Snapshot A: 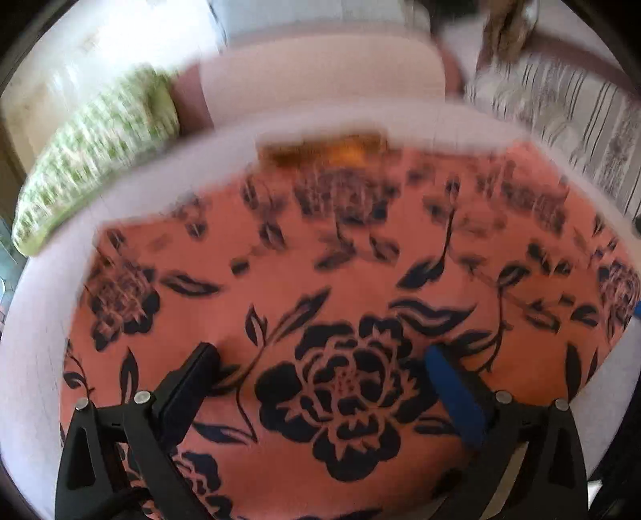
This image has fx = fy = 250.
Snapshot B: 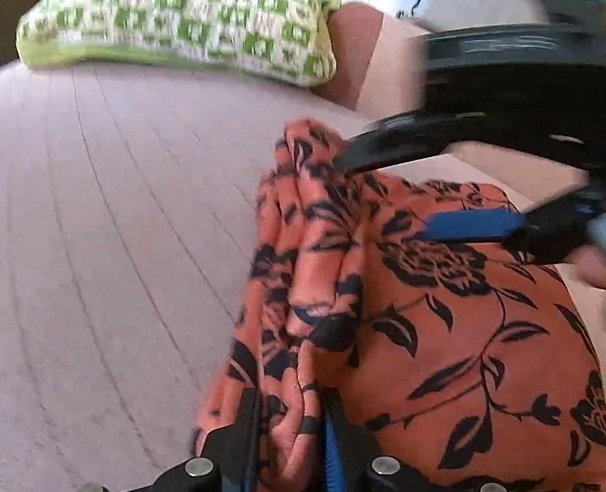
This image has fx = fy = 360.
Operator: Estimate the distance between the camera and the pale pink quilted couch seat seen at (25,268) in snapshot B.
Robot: Depth: 14.5 cm.
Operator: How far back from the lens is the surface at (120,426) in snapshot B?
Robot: It's about 10.9 cm away.
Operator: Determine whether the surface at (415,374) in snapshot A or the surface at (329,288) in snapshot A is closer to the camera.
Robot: The surface at (415,374) in snapshot A is closest.
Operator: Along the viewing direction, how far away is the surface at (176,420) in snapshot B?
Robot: Roughly 11.9 cm.
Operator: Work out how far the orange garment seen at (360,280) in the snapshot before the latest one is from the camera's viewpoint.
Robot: The depth is 11.8 cm.
